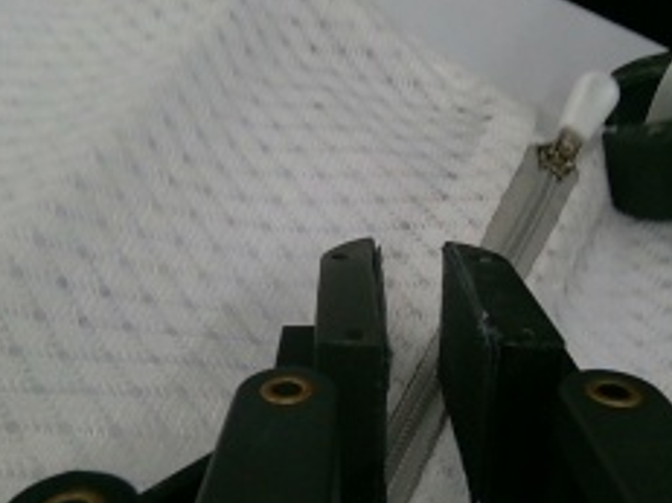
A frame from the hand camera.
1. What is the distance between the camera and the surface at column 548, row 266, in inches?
Somewhere near 4.8 inches.
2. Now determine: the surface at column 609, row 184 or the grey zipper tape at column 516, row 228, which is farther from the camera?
The surface at column 609, row 184 is the more distant one.
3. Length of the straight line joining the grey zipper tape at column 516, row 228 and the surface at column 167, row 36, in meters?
Looks like 0.096 meters.
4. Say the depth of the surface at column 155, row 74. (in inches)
It's about 5.8 inches away.
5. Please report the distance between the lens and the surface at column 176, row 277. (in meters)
0.124 meters, roughly.
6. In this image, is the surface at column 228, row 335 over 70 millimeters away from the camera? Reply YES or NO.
YES
